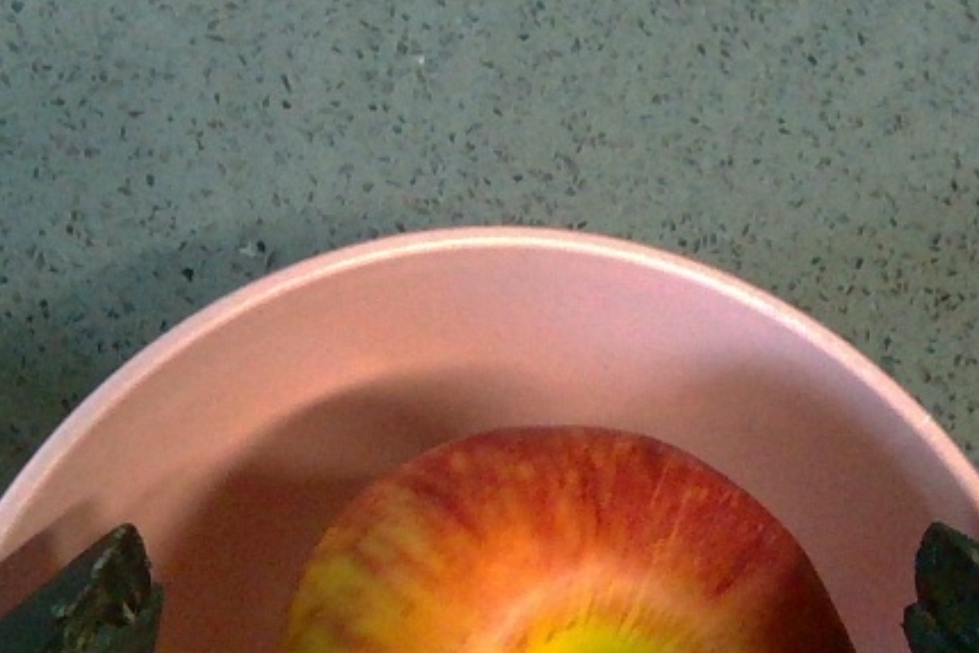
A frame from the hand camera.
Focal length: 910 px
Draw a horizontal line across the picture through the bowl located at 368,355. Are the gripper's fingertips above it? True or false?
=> False.
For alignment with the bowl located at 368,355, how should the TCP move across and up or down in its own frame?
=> 18 millimeters left and 6 millimeters up, then it's aligned.
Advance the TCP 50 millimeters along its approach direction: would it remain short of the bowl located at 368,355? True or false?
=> false
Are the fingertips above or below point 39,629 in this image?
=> In the image, the fingertips are above point 39,629.
